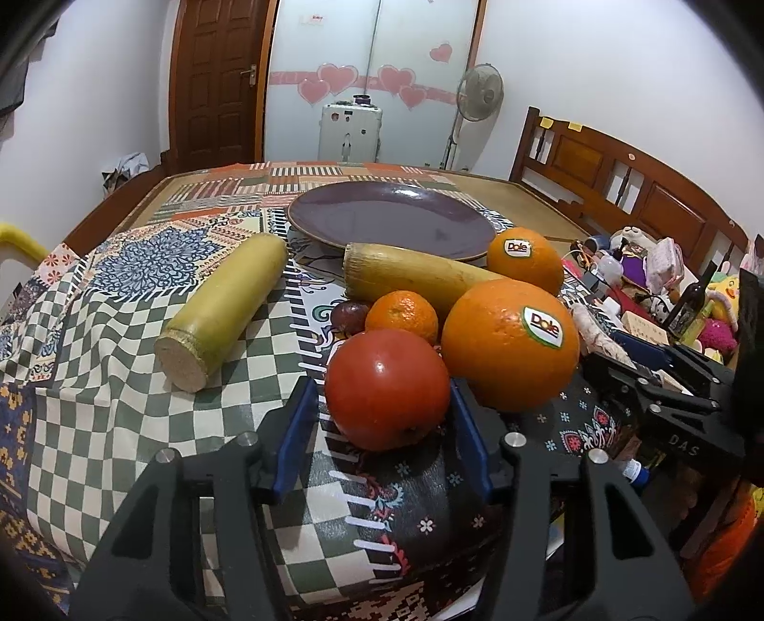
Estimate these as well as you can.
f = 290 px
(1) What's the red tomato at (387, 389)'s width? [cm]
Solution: around 4.5 cm
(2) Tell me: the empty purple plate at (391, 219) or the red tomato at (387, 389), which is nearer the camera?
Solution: the red tomato
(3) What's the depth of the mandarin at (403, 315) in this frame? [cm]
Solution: around 13.8 cm
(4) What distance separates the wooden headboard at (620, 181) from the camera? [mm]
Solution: around 925 mm
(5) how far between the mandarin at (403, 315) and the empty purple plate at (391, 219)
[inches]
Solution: around 6.7 in
